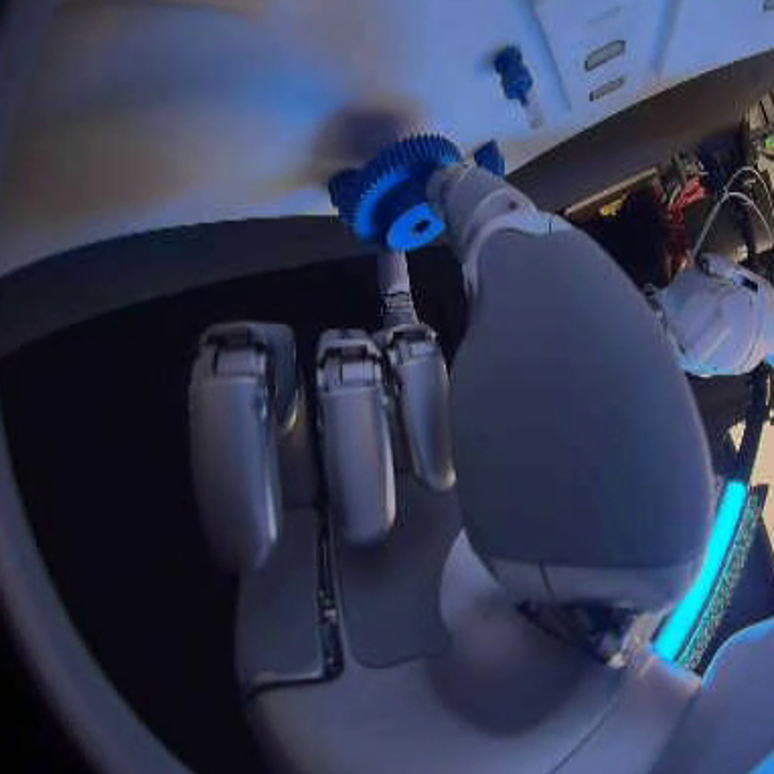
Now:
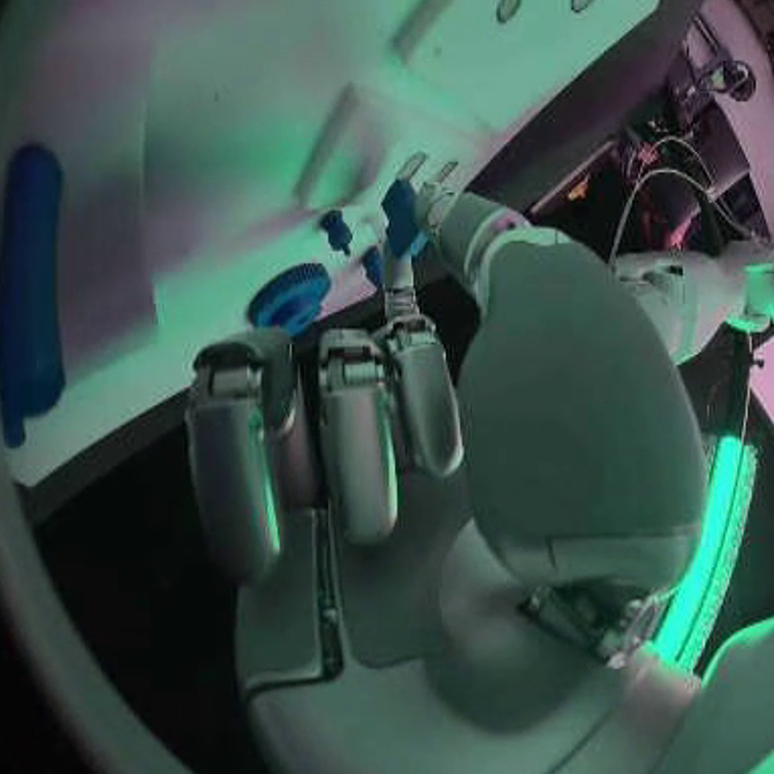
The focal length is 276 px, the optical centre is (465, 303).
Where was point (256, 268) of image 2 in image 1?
[413, 54]
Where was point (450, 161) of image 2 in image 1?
[617, 80]
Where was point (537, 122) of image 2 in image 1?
[668, 96]
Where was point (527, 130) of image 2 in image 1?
[659, 98]
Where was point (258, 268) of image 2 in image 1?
[414, 56]
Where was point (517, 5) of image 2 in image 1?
out of view
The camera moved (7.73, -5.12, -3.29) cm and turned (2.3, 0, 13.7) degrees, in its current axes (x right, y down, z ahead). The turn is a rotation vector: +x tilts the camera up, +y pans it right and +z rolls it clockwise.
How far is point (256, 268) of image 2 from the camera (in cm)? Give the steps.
Match in image 1: (413, 54)
Lens distortion: too large to triangulate
Depth ≈ 12.5 cm
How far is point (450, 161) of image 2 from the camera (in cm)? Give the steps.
Match in image 1: (617, 80)
Lens distortion: too large to triangulate
Depth ≈ 17.5 cm
